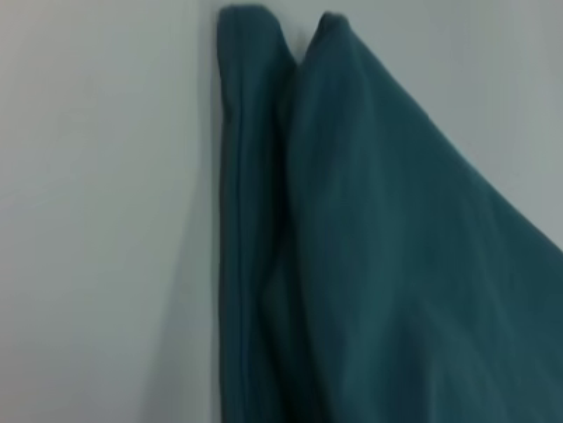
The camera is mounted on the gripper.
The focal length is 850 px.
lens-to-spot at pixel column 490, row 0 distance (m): 0.606
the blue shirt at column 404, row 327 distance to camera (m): 0.254
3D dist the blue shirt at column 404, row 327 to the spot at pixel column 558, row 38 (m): 0.569
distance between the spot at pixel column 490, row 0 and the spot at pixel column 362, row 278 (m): 0.415
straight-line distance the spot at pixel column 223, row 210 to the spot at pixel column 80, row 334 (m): 0.072
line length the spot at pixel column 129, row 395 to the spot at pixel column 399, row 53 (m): 0.272
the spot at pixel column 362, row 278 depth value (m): 0.244
